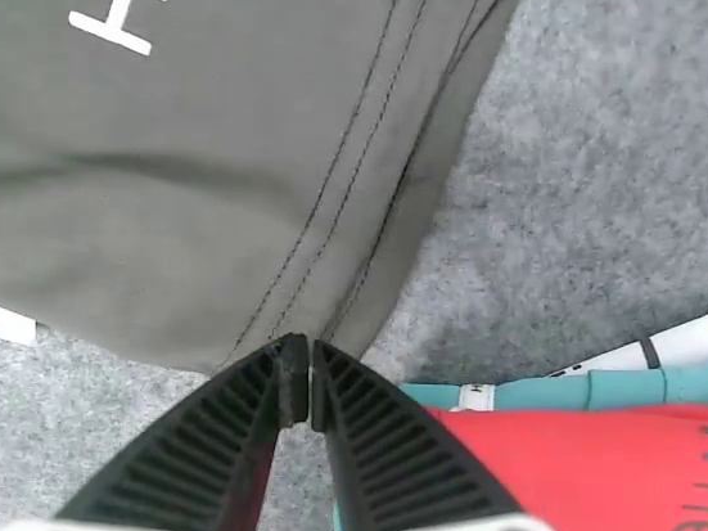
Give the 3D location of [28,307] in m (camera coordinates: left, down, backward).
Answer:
(0.096, 0.012, -0.170)

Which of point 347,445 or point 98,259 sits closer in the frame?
point 347,445

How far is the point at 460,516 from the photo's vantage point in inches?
3.25

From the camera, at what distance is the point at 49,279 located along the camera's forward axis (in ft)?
0.551

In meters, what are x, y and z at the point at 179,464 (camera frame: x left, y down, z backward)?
(0.027, 0.031, -0.089)

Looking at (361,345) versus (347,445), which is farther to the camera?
(361,345)

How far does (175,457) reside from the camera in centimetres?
9.1

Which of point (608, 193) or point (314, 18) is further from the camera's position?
point (608, 193)

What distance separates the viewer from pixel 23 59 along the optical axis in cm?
14.7

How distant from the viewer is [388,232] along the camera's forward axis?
168 mm

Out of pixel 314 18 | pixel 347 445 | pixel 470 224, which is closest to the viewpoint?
pixel 347 445

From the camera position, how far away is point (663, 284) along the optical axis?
7.11 inches

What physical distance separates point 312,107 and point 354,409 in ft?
0.279

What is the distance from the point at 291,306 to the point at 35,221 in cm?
7.5

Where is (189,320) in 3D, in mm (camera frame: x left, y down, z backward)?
(50, 17, -175)

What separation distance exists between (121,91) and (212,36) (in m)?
0.028

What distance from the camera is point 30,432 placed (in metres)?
0.184

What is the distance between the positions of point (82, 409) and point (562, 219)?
0.519 feet

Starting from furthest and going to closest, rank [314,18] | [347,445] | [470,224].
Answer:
[470,224] → [314,18] → [347,445]

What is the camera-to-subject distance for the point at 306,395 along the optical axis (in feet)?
0.413

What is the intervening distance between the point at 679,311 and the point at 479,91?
9.6 centimetres

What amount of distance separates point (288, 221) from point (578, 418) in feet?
0.302

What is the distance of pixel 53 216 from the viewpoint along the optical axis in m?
0.161
